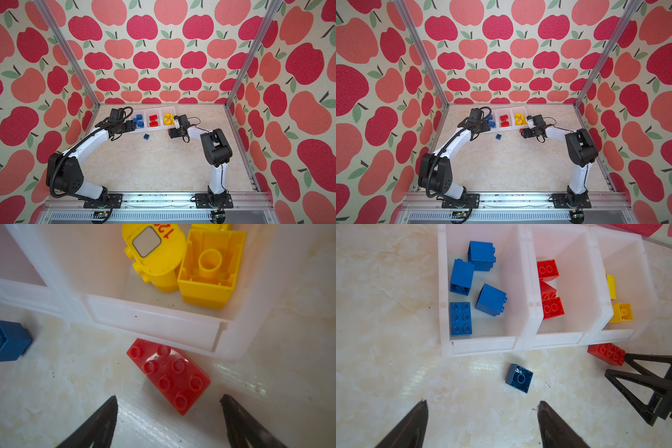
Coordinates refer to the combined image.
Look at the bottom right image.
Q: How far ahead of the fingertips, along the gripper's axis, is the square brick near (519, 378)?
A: about 11.3 cm
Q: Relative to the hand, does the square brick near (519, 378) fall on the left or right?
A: right
